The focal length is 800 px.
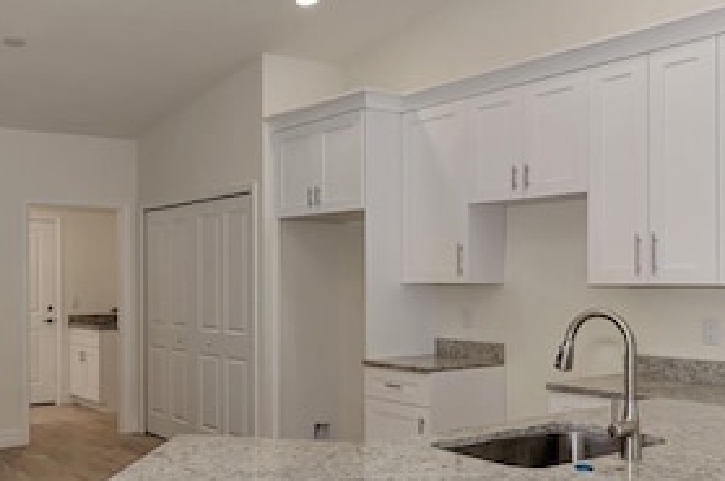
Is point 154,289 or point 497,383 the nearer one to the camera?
point 497,383

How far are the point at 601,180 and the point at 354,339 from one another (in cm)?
224

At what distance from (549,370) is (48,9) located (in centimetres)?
344

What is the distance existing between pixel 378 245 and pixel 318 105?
37.3 inches

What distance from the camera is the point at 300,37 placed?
5.25 m

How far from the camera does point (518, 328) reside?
4646mm

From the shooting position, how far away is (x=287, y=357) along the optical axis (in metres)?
5.30

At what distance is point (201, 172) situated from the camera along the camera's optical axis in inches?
234

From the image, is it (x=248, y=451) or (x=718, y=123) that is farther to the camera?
(x=718, y=123)

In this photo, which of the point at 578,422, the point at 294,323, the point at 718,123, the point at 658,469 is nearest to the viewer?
the point at 658,469

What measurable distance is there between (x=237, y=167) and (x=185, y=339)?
1.49m

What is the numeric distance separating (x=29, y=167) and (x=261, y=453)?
5.01 metres

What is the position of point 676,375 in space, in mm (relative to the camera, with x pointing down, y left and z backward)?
(646, -1458, -3982)

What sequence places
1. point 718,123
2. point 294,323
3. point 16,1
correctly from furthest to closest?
point 294,323 > point 16,1 > point 718,123

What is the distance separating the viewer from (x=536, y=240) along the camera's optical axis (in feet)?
15.1

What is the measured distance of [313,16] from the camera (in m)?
4.96

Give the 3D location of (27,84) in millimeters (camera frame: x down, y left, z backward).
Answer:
(-1096, 2359, -5373)

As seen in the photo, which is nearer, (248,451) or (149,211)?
(248,451)

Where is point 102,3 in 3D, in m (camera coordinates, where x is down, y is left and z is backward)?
(-1.34, 1.49, -4.42)

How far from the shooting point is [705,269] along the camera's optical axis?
358 cm

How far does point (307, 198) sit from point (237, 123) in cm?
92

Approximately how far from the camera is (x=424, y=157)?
189 inches

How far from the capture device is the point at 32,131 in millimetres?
6248
